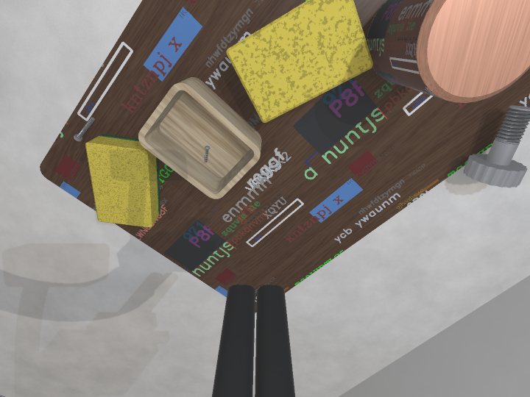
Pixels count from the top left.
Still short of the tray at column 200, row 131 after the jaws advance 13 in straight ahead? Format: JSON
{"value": false}
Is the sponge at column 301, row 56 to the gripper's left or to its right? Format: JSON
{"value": "right"}
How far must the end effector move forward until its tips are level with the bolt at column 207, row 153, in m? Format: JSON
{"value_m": 0.194}
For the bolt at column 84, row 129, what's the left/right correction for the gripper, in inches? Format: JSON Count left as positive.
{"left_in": 7.1}
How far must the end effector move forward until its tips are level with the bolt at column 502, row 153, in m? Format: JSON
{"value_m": 0.160}
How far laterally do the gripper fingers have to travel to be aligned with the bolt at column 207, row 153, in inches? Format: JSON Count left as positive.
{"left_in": 2.2}
